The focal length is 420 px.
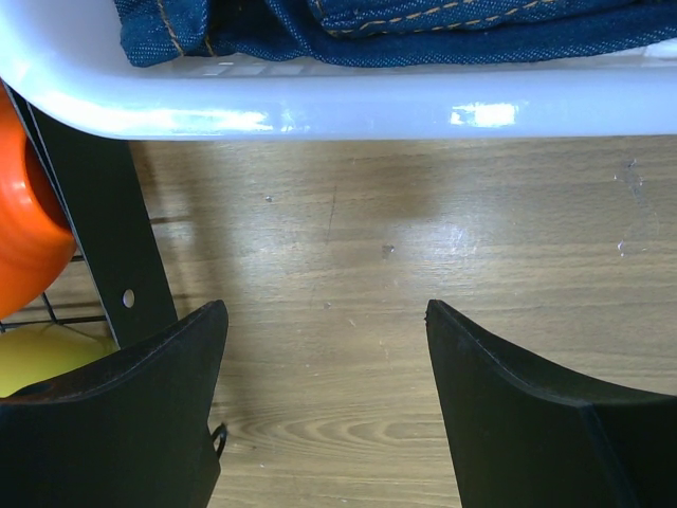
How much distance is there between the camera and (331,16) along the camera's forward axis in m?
0.10

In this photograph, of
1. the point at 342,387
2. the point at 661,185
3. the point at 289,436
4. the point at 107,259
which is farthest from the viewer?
the point at 289,436

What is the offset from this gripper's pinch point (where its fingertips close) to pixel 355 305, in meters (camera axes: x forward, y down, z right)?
(0.086, 0.008, 0.014)

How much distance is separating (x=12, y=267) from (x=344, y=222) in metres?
0.14

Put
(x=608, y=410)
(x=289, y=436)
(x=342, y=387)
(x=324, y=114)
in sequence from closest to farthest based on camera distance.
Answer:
(x=608, y=410), (x=324, y=114), (x=342, y=387), (x=289, y=436)

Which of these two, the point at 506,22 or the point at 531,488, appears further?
the point at 506,22

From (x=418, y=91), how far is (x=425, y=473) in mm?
267

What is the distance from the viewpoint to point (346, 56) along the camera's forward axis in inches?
4.16

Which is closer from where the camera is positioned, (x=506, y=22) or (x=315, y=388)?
(x=506, y=22)

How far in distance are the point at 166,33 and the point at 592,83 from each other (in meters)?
0.10

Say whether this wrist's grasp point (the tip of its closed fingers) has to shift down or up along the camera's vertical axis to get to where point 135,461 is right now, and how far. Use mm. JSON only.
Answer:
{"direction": "down", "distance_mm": 22}

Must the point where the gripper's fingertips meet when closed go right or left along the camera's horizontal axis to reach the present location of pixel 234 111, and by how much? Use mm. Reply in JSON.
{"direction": "left", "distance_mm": 19}

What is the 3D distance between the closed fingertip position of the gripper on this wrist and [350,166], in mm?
86

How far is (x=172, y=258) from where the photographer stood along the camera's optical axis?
234mm

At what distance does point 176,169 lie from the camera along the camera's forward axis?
0.702ft

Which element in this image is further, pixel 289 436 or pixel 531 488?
pixel 289 436

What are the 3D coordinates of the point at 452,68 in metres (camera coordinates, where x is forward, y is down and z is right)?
(0.100, -0.045, 0.027)

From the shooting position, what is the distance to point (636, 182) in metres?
0.20

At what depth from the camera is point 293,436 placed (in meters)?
0.28

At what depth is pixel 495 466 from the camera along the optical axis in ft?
0.27

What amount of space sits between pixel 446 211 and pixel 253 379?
0.517 ft

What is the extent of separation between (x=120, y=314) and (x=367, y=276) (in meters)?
0.12

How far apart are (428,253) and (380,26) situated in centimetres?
13.4

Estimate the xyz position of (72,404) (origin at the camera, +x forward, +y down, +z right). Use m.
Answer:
(0.064, 0.023, -0.042)

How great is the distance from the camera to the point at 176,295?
9.59 inches

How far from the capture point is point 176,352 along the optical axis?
104 mm

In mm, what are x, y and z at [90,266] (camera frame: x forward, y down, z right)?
(159, 4, -97)
